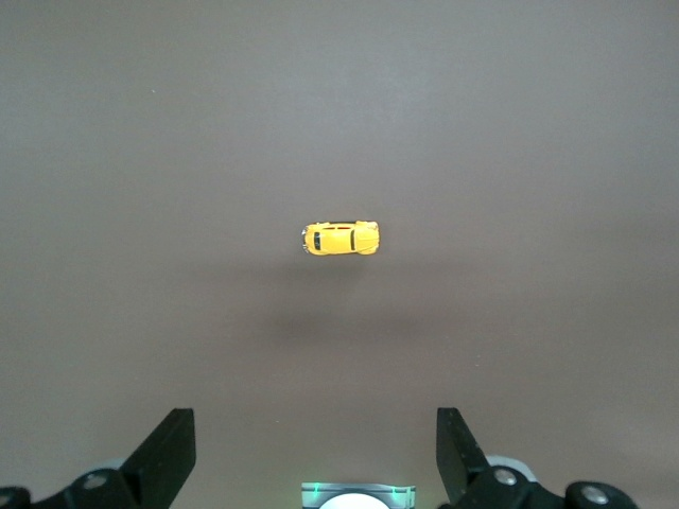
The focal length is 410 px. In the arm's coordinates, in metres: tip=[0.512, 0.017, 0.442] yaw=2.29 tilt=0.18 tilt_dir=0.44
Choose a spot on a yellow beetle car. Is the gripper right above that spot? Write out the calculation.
Yellow beetle car: at (337, 238)
Spot straight below the gripper: (350, 224)
Gap right in the picture: about -0.017 m
Gap up in the picture: about -0.016 m
Picture right, in the arm's axes = (cos(yaw), sin(yaw)) = (cos(2.29), sin(2.29)) = (-0.659, 0.752)
Picture up, in the arm's axes = (-sin(yaw), cos(yaw)) = (-0.752, -0.659)
Move = gap right * picture right + gap up * picture up = -0.017 * (-0.659, 0.752) + (-0.016) * (-0.752, -0.659) = (0.023, -0.002) m
Target = tip + move = (0.512, 0.017) + (0.023, -0.002) = (0.535, 0.015) m
Length of the move = sqrt(0.023^2 + (-0.002)^2) = 0.023 m
Lined up (within 0.02 m)? 0.023 >= 0.02, so no
